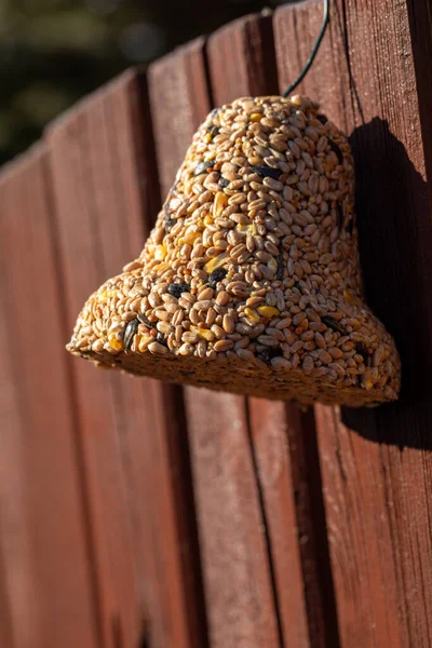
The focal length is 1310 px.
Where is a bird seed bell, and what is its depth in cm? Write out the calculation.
Location: (252, 268)
Opposite edges: (219, 388), (297, 96)
Span in the image = √((297 − 219)² + (388 − 96)²) = 302 px
Actual span ≈ 10.8 cm
Distance from the camera = focal length × actual span / span in the image = 1310 × 10.8 / 302 = 46.8 cm
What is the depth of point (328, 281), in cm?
47.1
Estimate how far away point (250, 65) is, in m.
0.57
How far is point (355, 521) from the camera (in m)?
0.54
